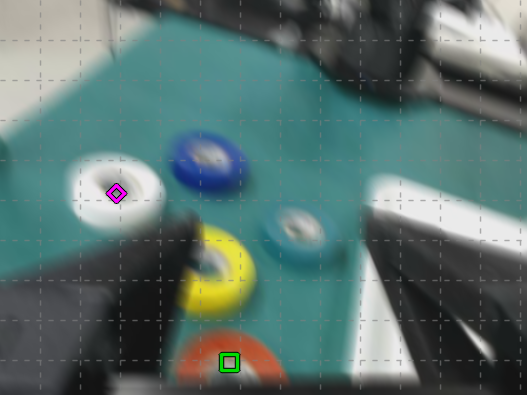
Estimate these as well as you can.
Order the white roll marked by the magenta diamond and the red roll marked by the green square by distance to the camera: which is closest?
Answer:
The red roll.
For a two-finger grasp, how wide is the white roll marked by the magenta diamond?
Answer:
~7.4 cm.
